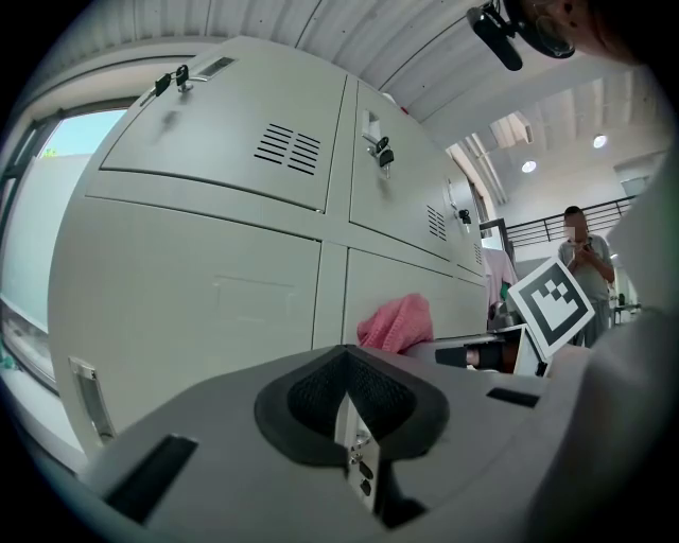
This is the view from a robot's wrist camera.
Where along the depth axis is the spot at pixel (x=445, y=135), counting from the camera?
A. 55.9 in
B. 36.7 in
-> B
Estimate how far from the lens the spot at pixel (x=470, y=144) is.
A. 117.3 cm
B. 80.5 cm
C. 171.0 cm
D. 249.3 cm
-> D
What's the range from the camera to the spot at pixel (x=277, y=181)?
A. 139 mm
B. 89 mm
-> A
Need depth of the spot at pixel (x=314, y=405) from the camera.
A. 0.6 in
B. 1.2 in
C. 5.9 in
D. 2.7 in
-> D
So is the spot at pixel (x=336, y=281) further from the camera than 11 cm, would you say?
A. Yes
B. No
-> A
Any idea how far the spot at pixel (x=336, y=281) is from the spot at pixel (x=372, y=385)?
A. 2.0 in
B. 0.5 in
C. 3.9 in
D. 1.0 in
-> C
